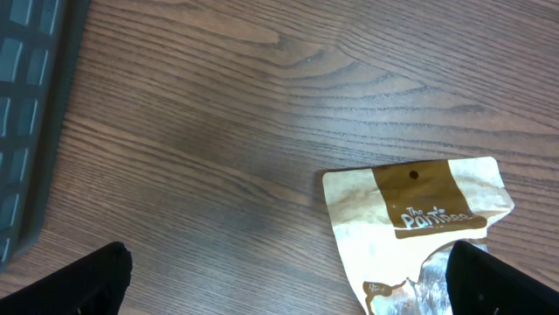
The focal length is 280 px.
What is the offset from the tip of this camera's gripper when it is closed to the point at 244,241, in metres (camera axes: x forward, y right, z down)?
(0.167, -0.032, 0.043)

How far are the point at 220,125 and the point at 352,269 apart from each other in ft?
0.54

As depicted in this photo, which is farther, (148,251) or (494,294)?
(148,251)

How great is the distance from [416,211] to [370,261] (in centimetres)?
5.3

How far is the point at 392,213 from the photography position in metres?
0.22

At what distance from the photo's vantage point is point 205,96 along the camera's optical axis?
0.813ft

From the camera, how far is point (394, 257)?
0.22 m

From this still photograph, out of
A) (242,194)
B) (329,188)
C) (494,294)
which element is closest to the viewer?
(494,294)

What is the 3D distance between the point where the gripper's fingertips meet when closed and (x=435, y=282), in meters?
0.05

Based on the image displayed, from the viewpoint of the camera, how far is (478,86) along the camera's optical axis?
244 millimetres

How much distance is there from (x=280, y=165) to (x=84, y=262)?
0.622ft

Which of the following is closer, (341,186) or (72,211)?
(341,186)

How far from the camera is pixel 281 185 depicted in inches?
10.08

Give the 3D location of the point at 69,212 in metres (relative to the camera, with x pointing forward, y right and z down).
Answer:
(0.262, -0.197, 0.050)

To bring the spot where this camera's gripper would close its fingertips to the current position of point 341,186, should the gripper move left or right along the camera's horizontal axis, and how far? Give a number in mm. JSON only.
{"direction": "right", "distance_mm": 51}

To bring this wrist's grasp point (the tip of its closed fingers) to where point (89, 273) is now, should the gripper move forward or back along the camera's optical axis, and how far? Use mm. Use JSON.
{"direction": "back", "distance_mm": 24}

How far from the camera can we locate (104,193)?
0.26m

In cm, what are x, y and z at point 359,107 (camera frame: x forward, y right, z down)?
(24.7, 6.8, -4.5)

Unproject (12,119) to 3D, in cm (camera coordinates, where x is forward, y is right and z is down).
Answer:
(18.8, -17.9, -2.6)

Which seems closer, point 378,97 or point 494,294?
point 494,294

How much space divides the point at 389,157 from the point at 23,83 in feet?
0.92

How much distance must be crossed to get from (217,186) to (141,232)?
0.09m

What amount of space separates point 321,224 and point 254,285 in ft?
0.28

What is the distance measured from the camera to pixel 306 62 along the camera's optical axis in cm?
24.4

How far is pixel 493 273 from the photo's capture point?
0.07 meters

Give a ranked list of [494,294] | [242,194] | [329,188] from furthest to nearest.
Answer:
[242,194] > [329,188] > [494,294]

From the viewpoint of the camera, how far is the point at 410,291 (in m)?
0.24
